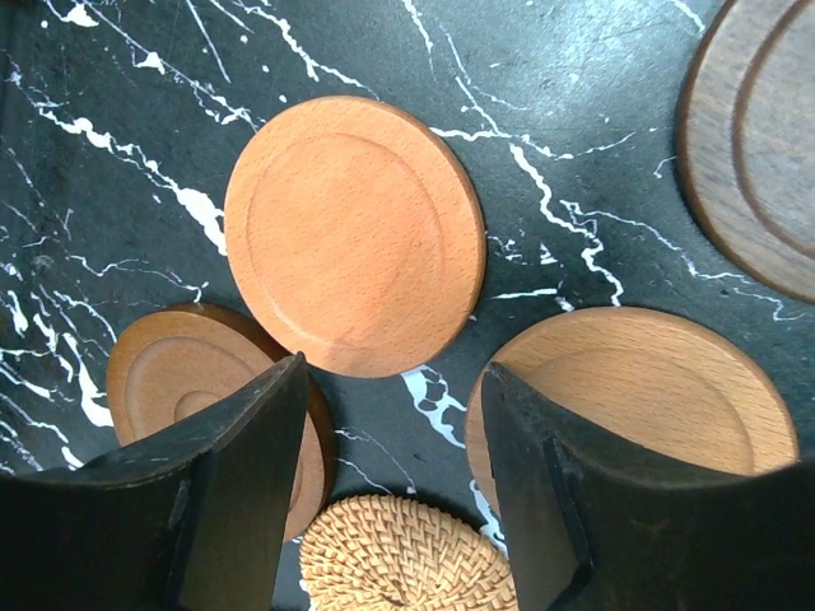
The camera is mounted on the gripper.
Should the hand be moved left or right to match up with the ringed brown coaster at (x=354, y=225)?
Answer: Left
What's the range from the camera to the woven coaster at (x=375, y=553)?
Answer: 196 millimeters
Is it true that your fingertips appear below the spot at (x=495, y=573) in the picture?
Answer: No
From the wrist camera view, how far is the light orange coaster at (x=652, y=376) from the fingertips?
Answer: 73 millimeters
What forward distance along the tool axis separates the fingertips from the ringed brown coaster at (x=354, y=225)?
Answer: 37 millimeters
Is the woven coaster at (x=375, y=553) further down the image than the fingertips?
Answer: Yes
